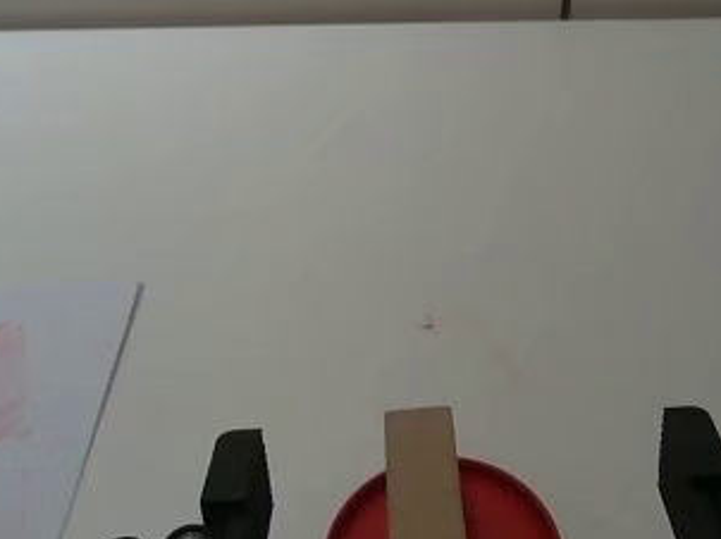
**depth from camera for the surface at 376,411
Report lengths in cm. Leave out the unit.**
30.6

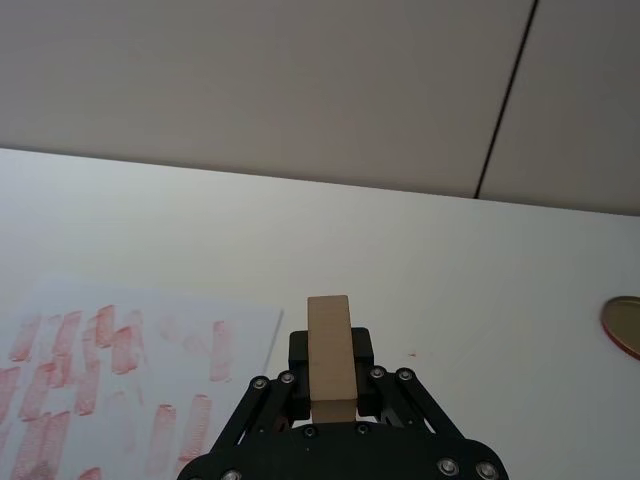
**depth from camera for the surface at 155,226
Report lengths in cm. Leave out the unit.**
39.4

